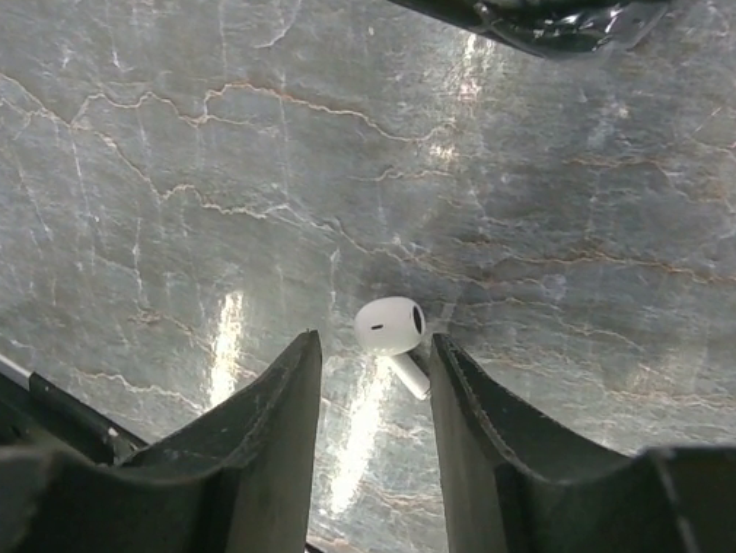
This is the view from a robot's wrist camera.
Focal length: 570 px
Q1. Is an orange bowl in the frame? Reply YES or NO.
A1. NO

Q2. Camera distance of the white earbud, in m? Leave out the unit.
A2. 0.146

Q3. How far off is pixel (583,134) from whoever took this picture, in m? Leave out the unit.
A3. 0.118

